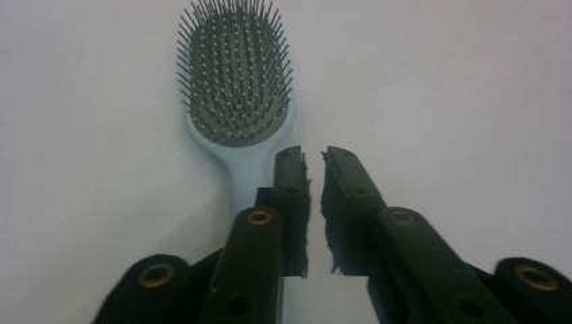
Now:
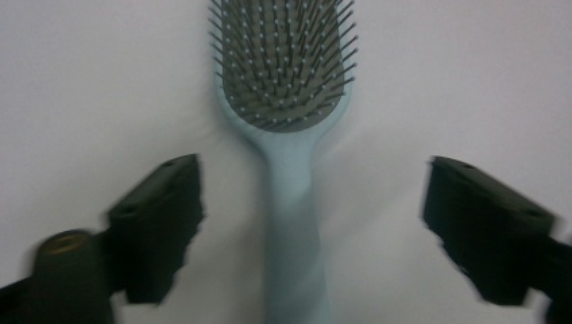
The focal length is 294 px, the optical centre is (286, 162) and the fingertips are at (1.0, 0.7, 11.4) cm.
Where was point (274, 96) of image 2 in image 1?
[231, 118]
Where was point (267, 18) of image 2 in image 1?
[222, 59]
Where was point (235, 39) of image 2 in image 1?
[197, 76]
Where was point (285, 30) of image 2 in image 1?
[235, 66]
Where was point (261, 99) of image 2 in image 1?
[220, 121]
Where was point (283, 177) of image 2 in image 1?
[242, 183]
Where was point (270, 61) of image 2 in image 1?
[224, 89]
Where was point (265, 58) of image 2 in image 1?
[220, 88]
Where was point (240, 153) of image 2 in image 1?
[208, 171]
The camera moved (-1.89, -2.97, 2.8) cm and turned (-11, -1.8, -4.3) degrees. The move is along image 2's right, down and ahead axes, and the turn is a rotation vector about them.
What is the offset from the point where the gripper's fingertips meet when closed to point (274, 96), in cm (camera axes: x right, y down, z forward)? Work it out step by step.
Same point in image 1: (231, 118)
Lens distortion: small
Without the rotation = (231, 118) rotated by (11, 1.8, 4.3) degrees = (244, 54)
Disparity in y = 54 - 96 = -42 px
Pixels from centre = 54 - 162 = -108 px
Depth = (focal length · move down - pixels from centre · move ahead) / disparity = (294 · (-2.97) - (-108) · 2.8) / (-42) = (-873.18 - (-302.4)) / (-42) = -570.78 / (-42) = 13.6 cm
Right of the camera = (x - centre x) · depth / focal length = (274 - 286) · 13.6 / 294 = -0.6 cm
Down from the camera = (y - centre y) · depth / focal length = (96 - 162) · 13.6 / 294 = -3.1 cm
Offset = (right, down, depth) - fingertips = (-0.6, -3.1, 13.6) - (1.0, 0.7, 11.4) = (-1.6, -3.8, 2.2) cm
Is that point where the fingertips would close? no
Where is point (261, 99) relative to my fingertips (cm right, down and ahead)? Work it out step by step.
Same point in image 1: (220, 121)
Lens distortion: small
Without the rotation = (220, 121) rotated by (11, 1.8, 4.3) degrees = (232, 57)
Disparity in y = 57 - 99 = -42 px
Pixels from centre = 57 - 162 = -105 px
Depth = (focal length · move down - pixels from centre · move ahead) / disparity = (294 · (-2.97) - (-105) · 2.8) / (-42) = (-873.18 - (-294)) / (-42) = -579.18 / (-42) = 13.8 cm
Right of the camera = (x - centre x) · depth / focal length = (261 - 286) · 13.8 / 294 = -1.2 cm
Down from the camera = (y - centre y) · depth / focal length = (99 - 162) · 13.8 / 294 = -3.0 cm
Offset = (right, down, depth) - fingertips = (-1.2, -3.0, 13.8) - (1.0, 0.7, 11.4) = (-2.2, -3.7, 2.4) cm
Is that point where the fingertips would close? no
